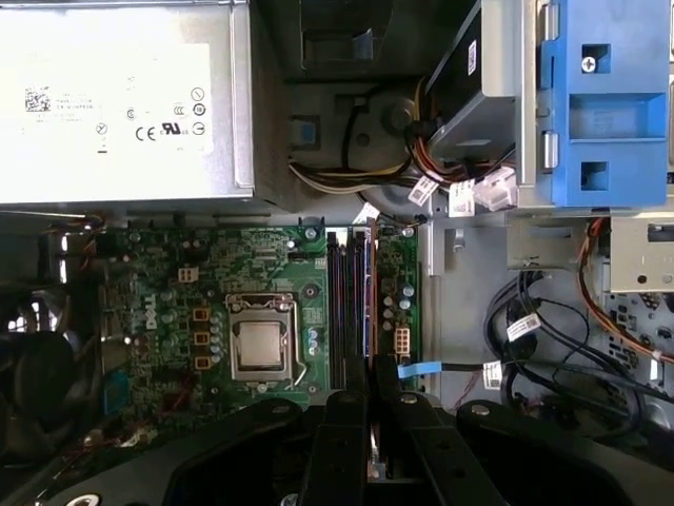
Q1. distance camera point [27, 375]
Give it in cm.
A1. around 20.4 centimetres

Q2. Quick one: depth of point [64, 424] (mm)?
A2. around 231 millimetres

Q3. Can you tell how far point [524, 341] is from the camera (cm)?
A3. around 30.3 centimetres

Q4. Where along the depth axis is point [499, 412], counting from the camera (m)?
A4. around 0.109 metres

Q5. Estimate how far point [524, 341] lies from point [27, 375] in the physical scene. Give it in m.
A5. around 0.307 metres

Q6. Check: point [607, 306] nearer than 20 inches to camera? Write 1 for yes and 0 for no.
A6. 1

